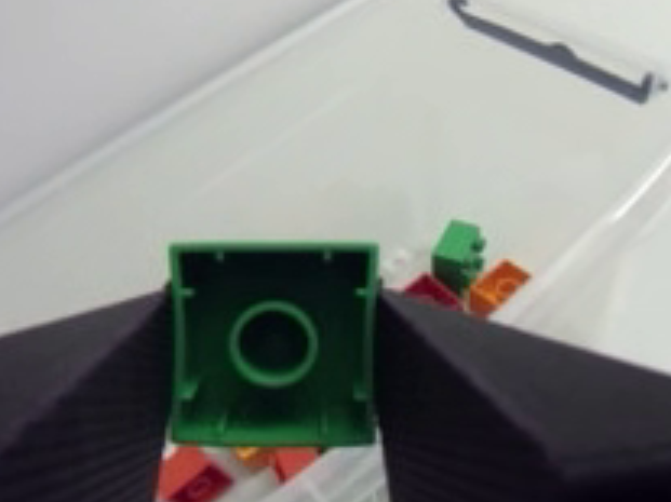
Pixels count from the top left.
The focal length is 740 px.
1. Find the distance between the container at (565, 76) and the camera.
32.0 cm, roughly.
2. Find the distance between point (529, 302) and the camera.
21.7 cm, roughly.
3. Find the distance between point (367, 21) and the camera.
35.8 cm, roughly.
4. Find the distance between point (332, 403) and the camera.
11.0 cm, roughly.
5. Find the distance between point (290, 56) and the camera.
34.1 cm, roughly.
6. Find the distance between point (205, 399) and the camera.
10.9 cm, roughly.
